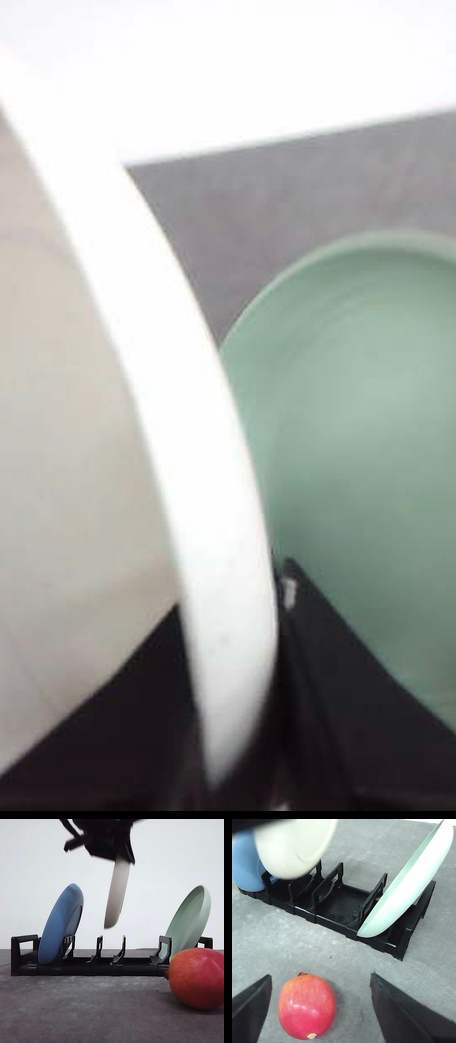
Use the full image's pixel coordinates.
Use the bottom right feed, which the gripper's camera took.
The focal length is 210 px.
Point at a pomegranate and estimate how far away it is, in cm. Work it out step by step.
Pixel: (307, 1005)
Opposite edges: (278, 1006), (336, 1006)
Span in the image = 336 − 278 = 58 px
Actual span ≈ 7.4 cm
Depth = focal length × actual span ÷ span in the image = 210 × 7.4 ÷ 58 = 26.8 cm
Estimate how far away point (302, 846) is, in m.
0.269
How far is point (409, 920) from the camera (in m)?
0.301
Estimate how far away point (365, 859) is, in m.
0.541
